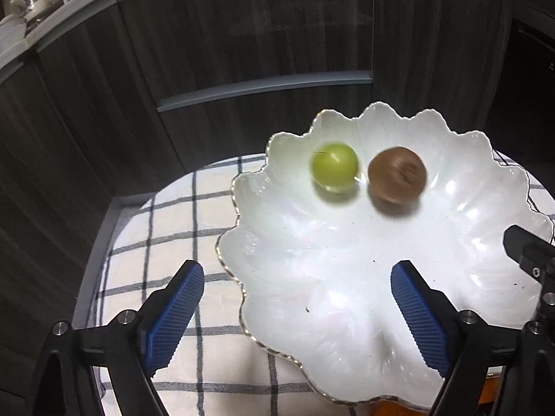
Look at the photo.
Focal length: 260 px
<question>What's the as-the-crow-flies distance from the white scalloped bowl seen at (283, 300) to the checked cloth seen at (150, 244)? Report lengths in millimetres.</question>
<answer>174 millimetres</answer>
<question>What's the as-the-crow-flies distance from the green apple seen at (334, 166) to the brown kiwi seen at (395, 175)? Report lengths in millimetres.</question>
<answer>56 millimetres</answer>
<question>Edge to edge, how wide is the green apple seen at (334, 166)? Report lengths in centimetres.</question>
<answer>4.6 centimetres</answer>
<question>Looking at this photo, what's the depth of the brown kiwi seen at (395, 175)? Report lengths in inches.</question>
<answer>8.9 inches</answer>
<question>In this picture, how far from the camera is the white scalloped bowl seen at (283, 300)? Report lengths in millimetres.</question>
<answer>196 millimetres</answer>
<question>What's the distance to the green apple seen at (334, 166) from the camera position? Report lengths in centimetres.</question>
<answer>23.8 centimetres</answer>
